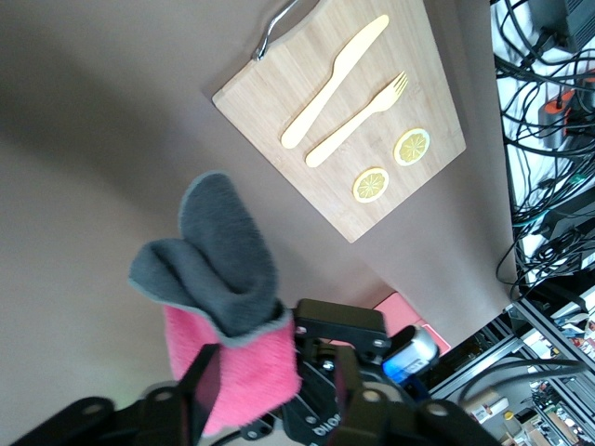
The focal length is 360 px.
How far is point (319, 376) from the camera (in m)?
0.235
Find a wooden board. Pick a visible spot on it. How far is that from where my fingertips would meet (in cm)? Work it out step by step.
Where the fingertips would meet: pixel (277, 363), depth: about 16.4 cm
Wooden board: pixel (263, 98), depth: about 39.0 cm
Forward = object depth - fingertip depth = 39.0 - 16.4 = 22.6 cm
Right of the fingertips: about -3.0 cm
Down from the fingertips: about -20.2 cm
Total distance = sqrt(forward^2 + right^2 + down^2) = sqrt(22.6^2 + (-3.0)^2 + (-20.2)^2) = 30.5 cm
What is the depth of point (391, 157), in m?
0.527
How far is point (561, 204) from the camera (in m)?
0.831
